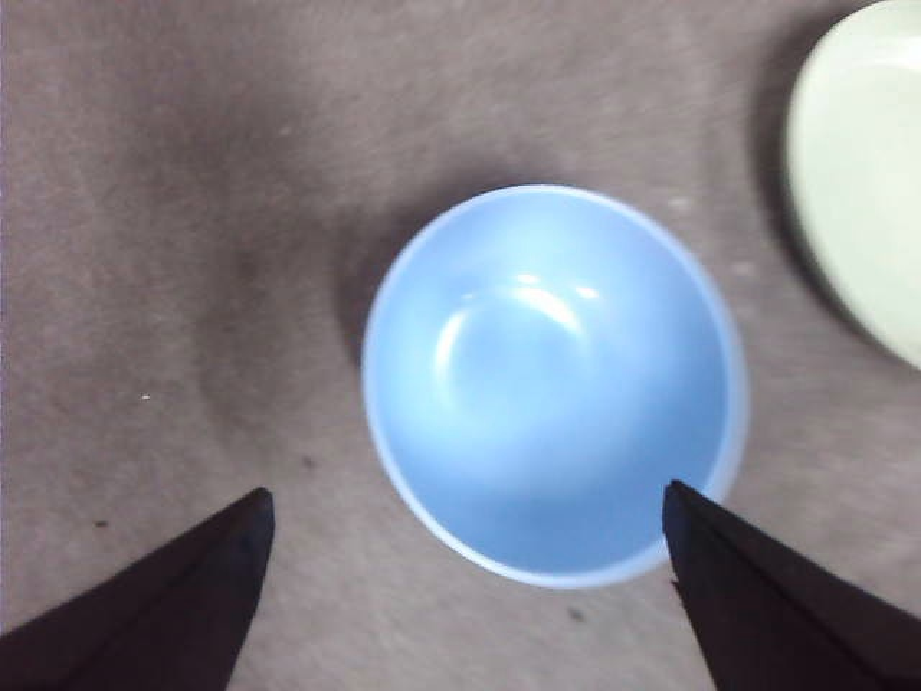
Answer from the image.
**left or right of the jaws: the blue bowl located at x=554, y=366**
right

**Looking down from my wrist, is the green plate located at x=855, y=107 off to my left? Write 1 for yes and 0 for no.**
0

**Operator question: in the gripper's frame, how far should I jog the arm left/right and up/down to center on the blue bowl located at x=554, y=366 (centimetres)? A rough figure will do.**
right 3 centimetres / down 3 centimetres

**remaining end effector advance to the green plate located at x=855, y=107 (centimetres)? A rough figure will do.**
25 centimetres

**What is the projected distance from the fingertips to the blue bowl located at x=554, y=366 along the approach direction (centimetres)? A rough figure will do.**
15 centimetres

